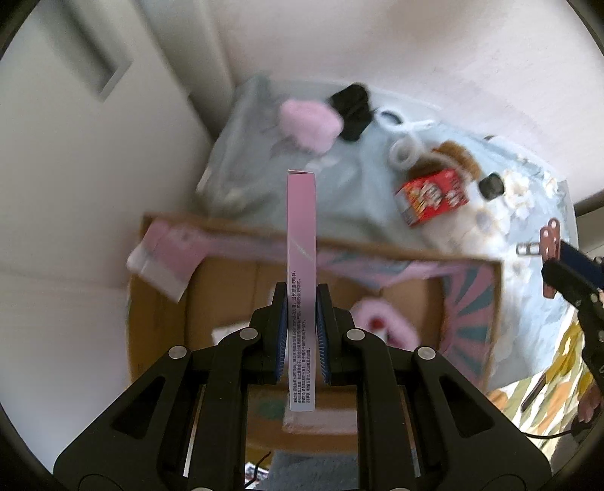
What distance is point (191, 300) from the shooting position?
0.230 meters

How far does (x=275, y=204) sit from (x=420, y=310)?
0.199 m

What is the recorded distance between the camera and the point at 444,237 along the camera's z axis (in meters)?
0.232

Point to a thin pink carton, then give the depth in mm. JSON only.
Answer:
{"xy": [300, 264], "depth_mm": 96}

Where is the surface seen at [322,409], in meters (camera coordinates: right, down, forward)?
(0.022, 0.168, 0.196)

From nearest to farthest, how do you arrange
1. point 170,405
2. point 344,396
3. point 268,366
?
point 170,405 → point 268,366 → point 344,396

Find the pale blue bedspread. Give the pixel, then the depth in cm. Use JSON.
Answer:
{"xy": [339, 189], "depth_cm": 24.7}

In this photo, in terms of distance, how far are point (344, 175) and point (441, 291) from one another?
6.94 inches

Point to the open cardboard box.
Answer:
[486,310]

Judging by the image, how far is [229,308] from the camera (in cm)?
22.8

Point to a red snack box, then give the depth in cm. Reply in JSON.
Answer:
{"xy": [432, 197], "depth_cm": 23.3}

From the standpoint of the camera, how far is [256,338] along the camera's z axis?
7.5 cm

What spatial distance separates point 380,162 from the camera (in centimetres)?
25.4

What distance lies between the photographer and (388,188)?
0.811 ft

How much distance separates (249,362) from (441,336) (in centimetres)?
24.6

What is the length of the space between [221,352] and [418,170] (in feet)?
0.940

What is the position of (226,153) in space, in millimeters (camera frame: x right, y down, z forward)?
(-89, -112, 254)

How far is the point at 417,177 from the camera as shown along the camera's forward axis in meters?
0.252

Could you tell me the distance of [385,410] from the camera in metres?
0.045

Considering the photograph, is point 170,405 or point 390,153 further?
point 390,153

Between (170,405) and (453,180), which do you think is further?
(453,180)
